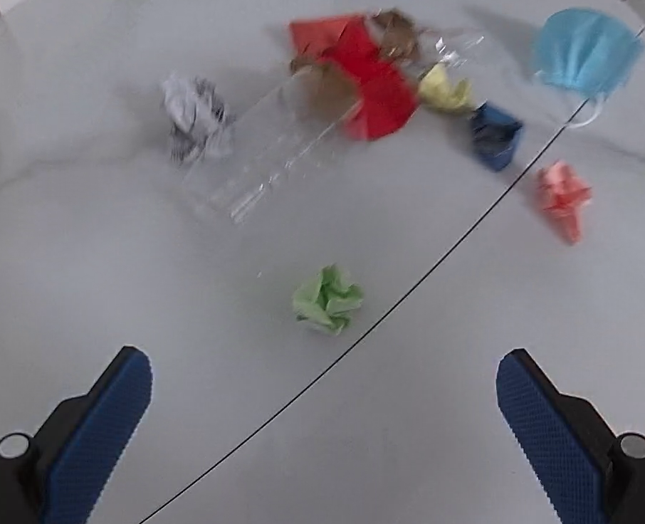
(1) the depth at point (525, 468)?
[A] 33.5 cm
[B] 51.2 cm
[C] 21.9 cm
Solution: C
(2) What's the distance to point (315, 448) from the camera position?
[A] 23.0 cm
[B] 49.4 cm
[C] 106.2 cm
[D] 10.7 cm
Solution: A
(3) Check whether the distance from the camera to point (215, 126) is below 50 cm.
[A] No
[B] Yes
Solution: B
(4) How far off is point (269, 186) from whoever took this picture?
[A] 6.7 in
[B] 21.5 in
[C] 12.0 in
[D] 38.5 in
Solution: C
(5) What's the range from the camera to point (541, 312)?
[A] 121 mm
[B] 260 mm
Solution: B
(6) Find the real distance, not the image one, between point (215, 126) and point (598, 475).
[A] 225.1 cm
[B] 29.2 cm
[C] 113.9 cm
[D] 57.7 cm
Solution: B
